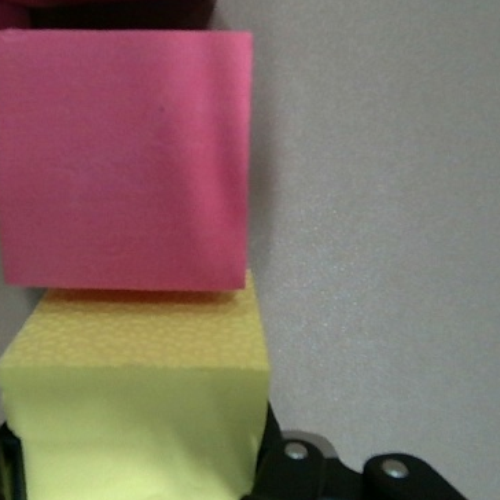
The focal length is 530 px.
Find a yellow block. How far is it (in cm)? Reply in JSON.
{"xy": [132, 412], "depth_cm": 11.8}
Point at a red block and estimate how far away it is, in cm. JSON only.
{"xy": [114, 165], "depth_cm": 11.8}
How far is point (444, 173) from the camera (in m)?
0.177
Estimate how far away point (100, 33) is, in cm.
11.0
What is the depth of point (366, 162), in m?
0.177
